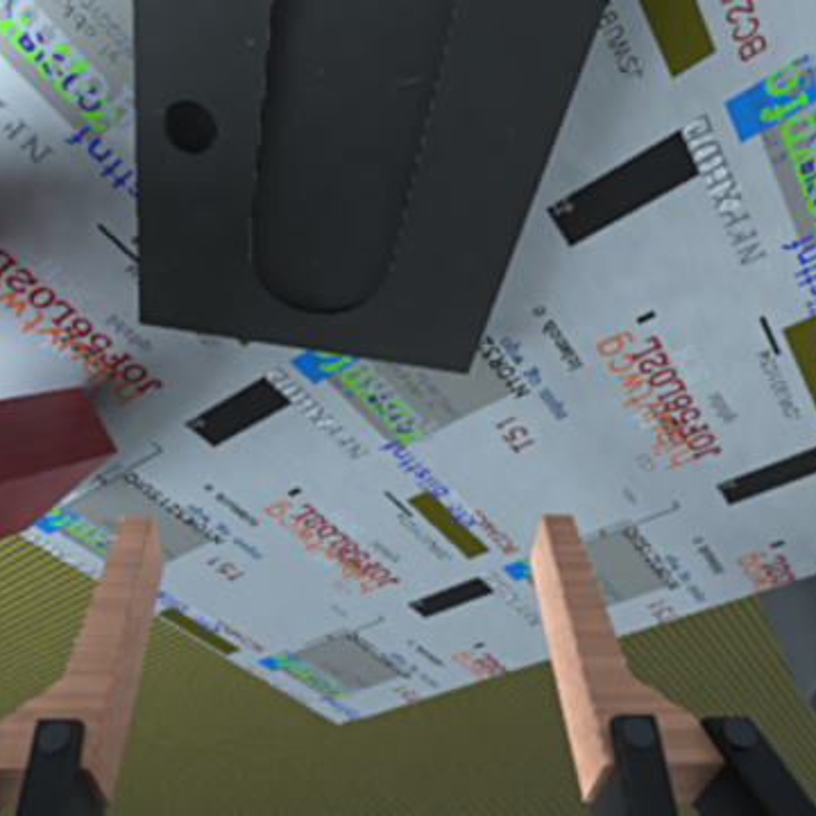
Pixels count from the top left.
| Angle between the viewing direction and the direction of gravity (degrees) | 43 |
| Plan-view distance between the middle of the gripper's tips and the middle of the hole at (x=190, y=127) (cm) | 6 |
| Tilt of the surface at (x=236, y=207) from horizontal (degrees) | 0 |
